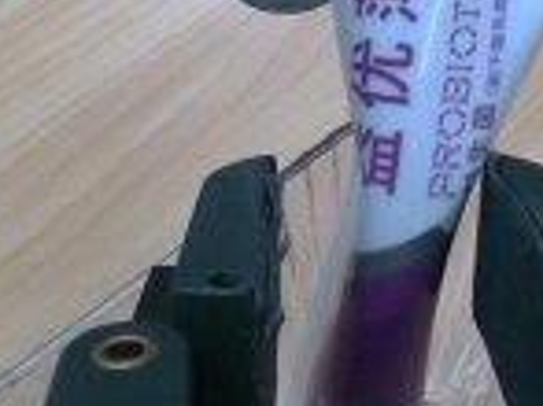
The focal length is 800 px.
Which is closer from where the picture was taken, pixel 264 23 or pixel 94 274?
pixel 94 274

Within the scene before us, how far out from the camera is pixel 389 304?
94mm

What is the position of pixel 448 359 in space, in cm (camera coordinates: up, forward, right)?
(-4.4, 22.7, 5.0)

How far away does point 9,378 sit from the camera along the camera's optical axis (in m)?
0.228

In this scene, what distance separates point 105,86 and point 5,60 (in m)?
0.042

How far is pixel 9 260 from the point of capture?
0.836 feet

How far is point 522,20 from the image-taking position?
8.5cm

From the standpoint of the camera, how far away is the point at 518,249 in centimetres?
8.7

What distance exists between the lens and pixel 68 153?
0.906 feet

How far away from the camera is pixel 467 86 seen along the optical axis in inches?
3.41

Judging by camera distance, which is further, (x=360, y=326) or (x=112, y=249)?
(x=112, y=249)

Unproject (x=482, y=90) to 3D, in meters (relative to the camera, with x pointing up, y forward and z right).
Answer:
(0.012, 0.087, 0.023)

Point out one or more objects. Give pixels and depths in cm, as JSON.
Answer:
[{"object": "toothpaste tube", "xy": [419, 83], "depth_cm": 8.6}]

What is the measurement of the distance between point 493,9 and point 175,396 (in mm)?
51

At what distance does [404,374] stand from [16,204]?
0.197 metres

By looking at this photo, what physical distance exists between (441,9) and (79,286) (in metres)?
0.188

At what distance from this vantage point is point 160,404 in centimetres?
6.4

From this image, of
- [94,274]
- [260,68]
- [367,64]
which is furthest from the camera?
[260,68]
